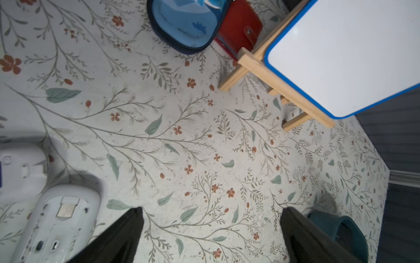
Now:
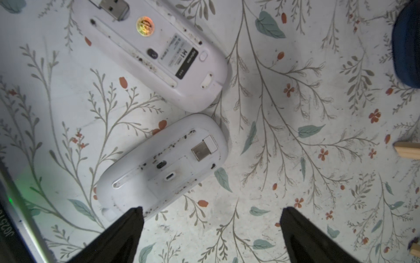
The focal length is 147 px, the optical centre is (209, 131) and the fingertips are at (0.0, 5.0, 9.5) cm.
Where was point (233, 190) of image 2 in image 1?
[133, 204]
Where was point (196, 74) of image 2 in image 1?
[12, 174]
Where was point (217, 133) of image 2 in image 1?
[70, 189]
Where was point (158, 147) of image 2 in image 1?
[26, 238]
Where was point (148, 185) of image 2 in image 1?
out of view
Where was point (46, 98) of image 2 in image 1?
out of view
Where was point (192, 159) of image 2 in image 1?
[63, 221]
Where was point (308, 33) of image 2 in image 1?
[96, 76]
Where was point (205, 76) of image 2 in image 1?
[21, 169]
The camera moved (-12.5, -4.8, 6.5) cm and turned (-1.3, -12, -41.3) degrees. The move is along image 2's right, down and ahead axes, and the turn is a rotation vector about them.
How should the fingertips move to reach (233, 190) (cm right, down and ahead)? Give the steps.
In image 1: (133, 204)
Lens distortion: small
Without the rotation = (133, 204) rotated by (1.3, 12, 41.3) degrees = (143, 142)
Parallax in x = 143 − 233 = -90 px
Pixels from centre = 143 − 209 = -66 px
Depth = (focal length × move right − pixels from centre × move ahead) / parallax = (147 × (-12.5) − (-66) × 6.5) / (-90) = (-1837.5 − (-429)) / (-90) = -1408.5 / (-90) = 15.7 cm
Right of the camera ≈ 2.5 cm
Down from the camera ≈ 5.9 cm
From the fingertips = (right, down, depth) − fingertips = (2.5, 5.9, 15.7) − (0.0, 5.0, 9.5) = (2.5, 0.9, 6.2) cm
Between the fingers? no
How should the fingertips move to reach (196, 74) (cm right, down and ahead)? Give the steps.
In image 1: (12, 174)
Lens distortion: small
Without the rotation = (12, 174) rotated by (1.3, 12, 41.3) degrees = (95, 59)
Parallax in x = 95 − 196 = -101 px
Pixels from centre = 95 − 209 = -114 px
Depth = (focal length × move right − pixels from centre × move ahead) / parallax = (147 × (-12.5) − (-114) × 6.5) / (-101) = (-1837.5 − (-741)) / (-101) = -1096.5 / (-101) = 10.9 cm
Right of the camera ≈ -1.0 cm
Down from the camera ≈ -3.9 cm
From the fingertips = (right, down, depth) − fingertips = (-1.0, -3.9, 10.9) − (0.0, 5.0, 9.5) = (-1.0, -8.9, 1.4) cm
Between the fingers? no
